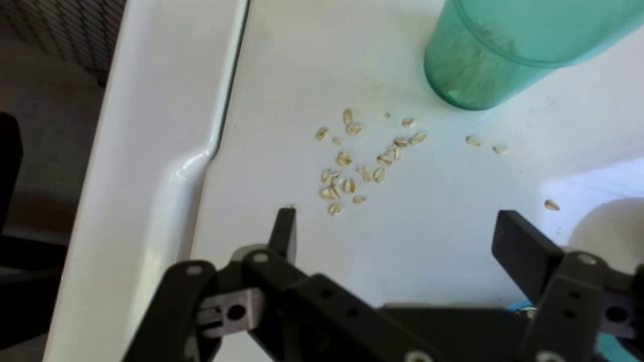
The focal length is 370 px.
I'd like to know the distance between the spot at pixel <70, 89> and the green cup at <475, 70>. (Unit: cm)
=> 122.8 centimeters
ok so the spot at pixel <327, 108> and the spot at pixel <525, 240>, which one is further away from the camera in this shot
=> the spot at pixel <327, 108>
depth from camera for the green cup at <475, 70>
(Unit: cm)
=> 19.5 centimeters
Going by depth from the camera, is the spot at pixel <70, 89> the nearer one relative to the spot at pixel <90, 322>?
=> nope
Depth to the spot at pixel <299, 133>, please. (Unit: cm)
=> 24.3 centimeters
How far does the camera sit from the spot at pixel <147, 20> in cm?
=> 25.6 centimeters
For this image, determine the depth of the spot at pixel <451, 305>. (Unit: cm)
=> 22.6 centimeters
